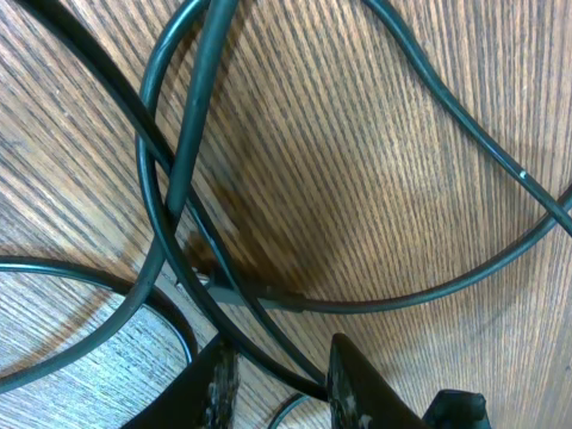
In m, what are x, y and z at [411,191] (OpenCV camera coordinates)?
(0.038, -0.007, 0.116)

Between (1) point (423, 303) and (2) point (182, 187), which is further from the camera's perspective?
(1) point (423, 303)

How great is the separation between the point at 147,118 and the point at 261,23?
0.100 feet

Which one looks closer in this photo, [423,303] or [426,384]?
[423,303]

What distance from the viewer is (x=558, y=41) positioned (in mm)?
99

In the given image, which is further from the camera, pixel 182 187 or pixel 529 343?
pixel 529 343

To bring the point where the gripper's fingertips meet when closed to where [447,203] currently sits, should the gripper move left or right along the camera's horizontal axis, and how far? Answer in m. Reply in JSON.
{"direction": "right", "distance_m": 0.052}

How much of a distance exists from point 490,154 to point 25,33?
0.116 metres

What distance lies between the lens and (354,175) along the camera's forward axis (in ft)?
0.350

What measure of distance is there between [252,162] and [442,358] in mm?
146

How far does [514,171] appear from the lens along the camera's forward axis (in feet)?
0.382

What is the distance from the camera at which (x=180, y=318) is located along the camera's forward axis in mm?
121

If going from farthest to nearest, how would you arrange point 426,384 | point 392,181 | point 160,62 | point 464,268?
point 426,384
point 464,268
point 392,181
point 160,62

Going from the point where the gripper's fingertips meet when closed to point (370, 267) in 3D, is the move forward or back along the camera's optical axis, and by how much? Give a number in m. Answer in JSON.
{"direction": "forward", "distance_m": 0.036}

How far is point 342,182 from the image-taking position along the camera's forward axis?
107 millimetres

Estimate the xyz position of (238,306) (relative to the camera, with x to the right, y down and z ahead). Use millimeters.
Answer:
(-15, 30, 124)

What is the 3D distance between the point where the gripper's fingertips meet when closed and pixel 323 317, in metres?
0.047

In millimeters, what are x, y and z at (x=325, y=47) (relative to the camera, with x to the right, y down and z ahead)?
(9, -37, 85)

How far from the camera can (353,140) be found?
10.0 cm

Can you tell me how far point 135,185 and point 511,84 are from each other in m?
0.101

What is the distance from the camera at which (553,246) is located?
0.502 feet

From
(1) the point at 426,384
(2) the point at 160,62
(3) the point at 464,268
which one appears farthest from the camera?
(1) the point at 426,384

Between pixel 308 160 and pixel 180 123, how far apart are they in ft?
0.108

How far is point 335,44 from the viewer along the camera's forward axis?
8.5 cm

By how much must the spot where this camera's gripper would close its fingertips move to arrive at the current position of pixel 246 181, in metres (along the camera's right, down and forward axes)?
(-0.010, -0.042, 0.004)

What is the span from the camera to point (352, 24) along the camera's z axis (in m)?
0.083

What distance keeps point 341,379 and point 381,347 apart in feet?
0.305
